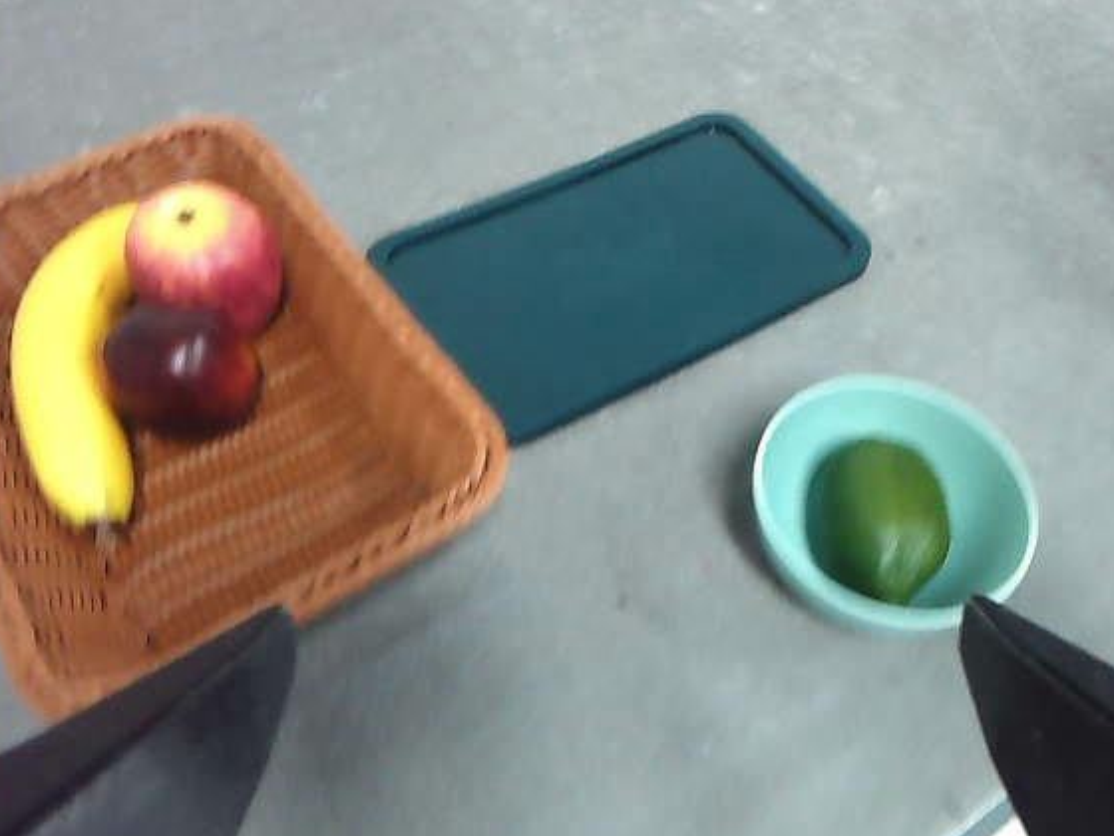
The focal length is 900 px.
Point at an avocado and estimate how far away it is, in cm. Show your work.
Location: (876, 498)
Opposite edges: (855, 589), (902, 447)
Apparent span = √((902 − 855)² + (589 − 447)²) = 150 px
Real span ≈ 6.7 cm
Distance from the camera = focal length × real span ÷ apparent span = 900 × 6.7 ÷ 150 = 40.2 cm
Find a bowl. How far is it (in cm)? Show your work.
Location: (989, 496)
Opposite edges: (895, 377), (895, 629)
Apparent span = 629 − 377 = 252 px
Real span ≈ 11.8 cm
Distance from the camera = focal length × real span ÷ apparent span = 900 × 11.8 ÷ 252 = 42.1 cm
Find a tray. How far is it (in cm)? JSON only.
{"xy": [371, 452], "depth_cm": 43.6}
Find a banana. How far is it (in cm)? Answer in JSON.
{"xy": [74, 297], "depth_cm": 42.8}
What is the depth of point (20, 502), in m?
0.378
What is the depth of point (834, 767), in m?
0.376
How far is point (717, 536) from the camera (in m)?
0.435
